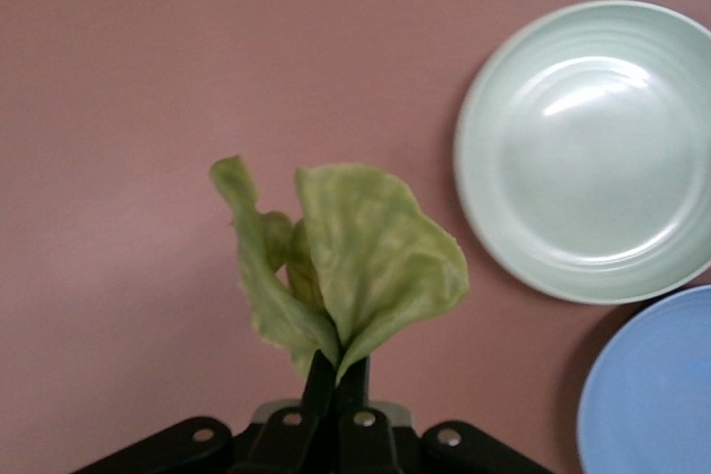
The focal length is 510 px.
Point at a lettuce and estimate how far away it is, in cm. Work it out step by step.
Location: (335, 281)
Opposite edges: (244, 290), (409, 189)
Apparent span = √((409 − 244)² + (290 − 189)²) = 193 px
True span ≈ 6.1 cm
Distance from the camera = focal length × true span / apparent span = 510 × 6.1 / 193 = 16.1 cm
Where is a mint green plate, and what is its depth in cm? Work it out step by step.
Location: (610, 146)
Opposite edges: (610, 1), (610, 303)
Apparent span = 303 − 1 = 302 px
True span ≈ 19.7 cm
Distance from the camera = focal length × true span / apparent span = 510 × 19.7 / 302 = 33.3 cm
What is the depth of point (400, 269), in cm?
14.7
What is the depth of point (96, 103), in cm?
36.5
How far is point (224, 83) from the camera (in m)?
0.36
